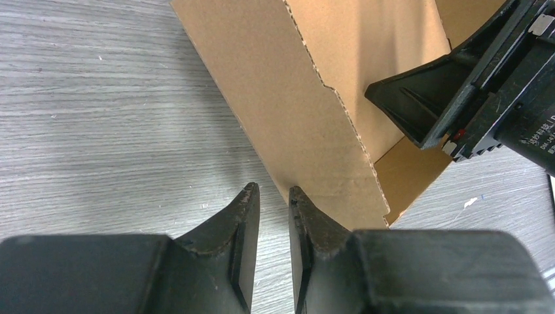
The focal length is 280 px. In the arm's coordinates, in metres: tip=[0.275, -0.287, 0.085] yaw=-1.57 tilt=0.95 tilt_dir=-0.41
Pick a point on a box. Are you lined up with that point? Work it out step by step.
Box: at (295, 53)
Where the gripper would land if it went straight down: (229, 180)
Error right in the image ≈ -0.008 m, after correcting for the viewing angle (in raw pixels, the point is right of the landing spot)
Error up in the image ≈ 0.061 m
Image right, in the arm's axes = (cos(yaw), sin(yaw)) = (cos(-1.57), sin(-1.57)) = (0.001, -1.000)
Image up, in the arm's axes = (-sin(yaw), cos(yaw)) = (1.000, 0.001)
Move = error right * image right + error up * image up = -0.008 * (0.001, -1.000) + 0.061 * (1.000, 0.001) = (0.061, 0.008) m
New position = tip + move = (0.275, -0.287) + (0.061, 0.008) = (0.336, -0.279) m
Distance to move = sqrt(0.061^2 + 0.008^2) = 0.062 m
Lined up (within 0.02 m)? 0.062 >= 0.02, so no
